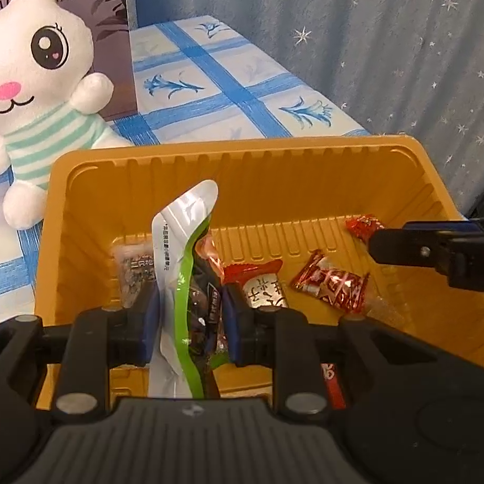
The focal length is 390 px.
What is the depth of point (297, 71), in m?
0.659
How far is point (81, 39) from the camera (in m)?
0.252
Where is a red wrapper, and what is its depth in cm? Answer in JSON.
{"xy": [323, 280], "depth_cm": 25.7}
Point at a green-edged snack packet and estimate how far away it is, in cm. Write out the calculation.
Location: (189, 270)
Opposite edges: (158, 288), (221, 289)
Size in pixels = √((221 - 158)² + (289 - 288)²) = 63 px
True size ≈ 2.2 cm
Distance = focal length × true size / size in pixels = 390 × 2.2 / 63 = 13.6 cm
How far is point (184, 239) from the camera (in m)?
0.135
